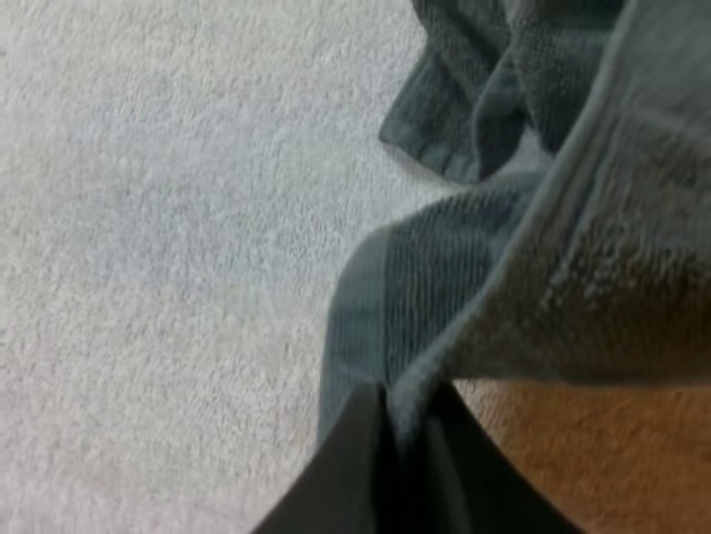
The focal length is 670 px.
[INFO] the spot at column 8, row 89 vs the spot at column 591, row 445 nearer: The spot at column 591, row 445
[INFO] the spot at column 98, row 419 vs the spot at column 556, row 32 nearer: The spot at column 556, row 32
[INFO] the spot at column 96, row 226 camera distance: 31 cm
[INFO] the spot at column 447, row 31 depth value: 29 cm
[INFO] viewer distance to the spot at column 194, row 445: 28 cm
